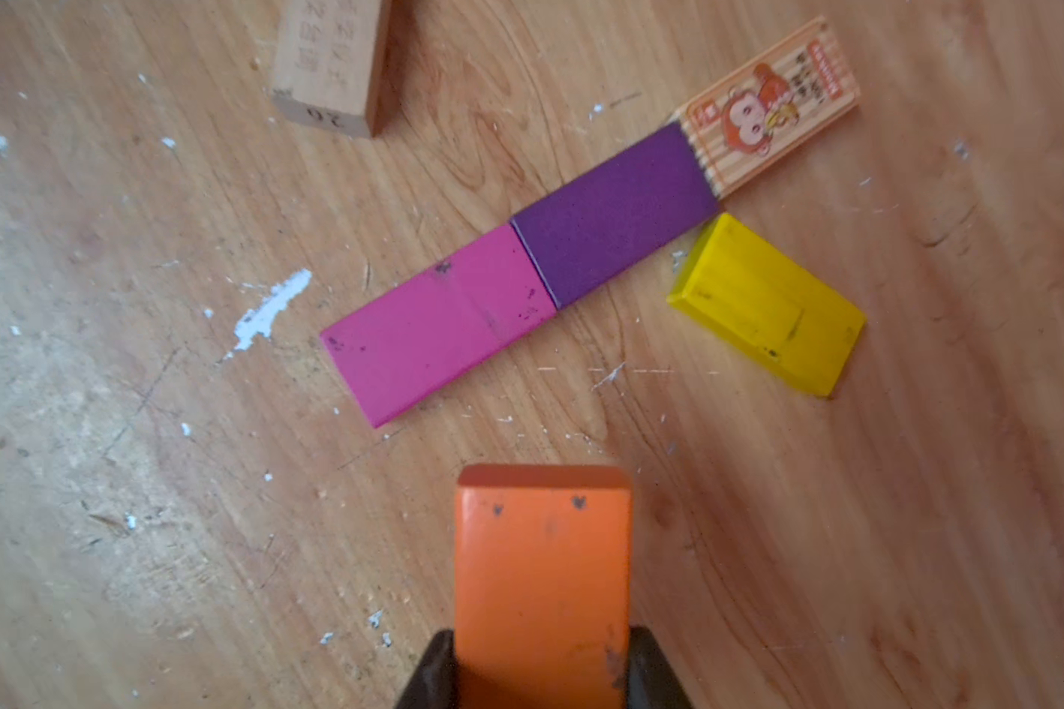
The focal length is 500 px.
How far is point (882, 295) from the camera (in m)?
0.186
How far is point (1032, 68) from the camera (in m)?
0.197
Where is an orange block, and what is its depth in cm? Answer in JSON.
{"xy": [542, 554], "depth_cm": 8.0}
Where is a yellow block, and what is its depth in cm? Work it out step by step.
Location: (770, 306)
Edges: (690, 253), (848, 360)
Size in pixels = √((848 - 690)² + (360 - 253)²) = 191 px
True size ≈ 6.3 cm
Depth = focal length · true size / size in pixels = 500 · 6.3 / 191 = 16.5 cm
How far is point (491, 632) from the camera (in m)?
0.081
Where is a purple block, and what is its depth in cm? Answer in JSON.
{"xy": [613, 225], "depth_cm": 15.2}
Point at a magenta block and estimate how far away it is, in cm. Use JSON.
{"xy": [438, 326], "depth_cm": 14.2}
